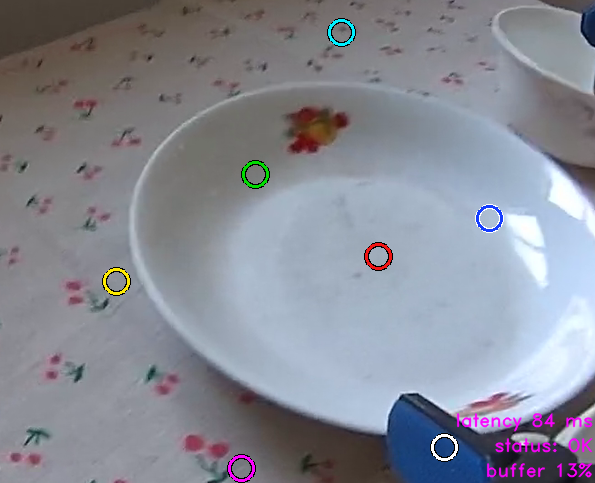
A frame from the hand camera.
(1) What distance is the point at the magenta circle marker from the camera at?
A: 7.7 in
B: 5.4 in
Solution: A
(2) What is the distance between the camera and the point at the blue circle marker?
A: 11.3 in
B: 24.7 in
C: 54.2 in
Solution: A
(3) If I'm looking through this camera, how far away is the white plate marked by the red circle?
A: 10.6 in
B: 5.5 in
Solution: A
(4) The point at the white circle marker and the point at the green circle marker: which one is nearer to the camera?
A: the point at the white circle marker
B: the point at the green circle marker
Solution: A
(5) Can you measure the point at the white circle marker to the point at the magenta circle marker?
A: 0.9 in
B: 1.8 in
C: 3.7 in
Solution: C
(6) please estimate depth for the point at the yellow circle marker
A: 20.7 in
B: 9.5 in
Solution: B
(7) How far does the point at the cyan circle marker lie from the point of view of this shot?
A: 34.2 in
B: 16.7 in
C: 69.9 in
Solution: B
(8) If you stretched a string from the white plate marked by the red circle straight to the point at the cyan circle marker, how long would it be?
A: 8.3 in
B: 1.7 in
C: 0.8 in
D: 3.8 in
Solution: A
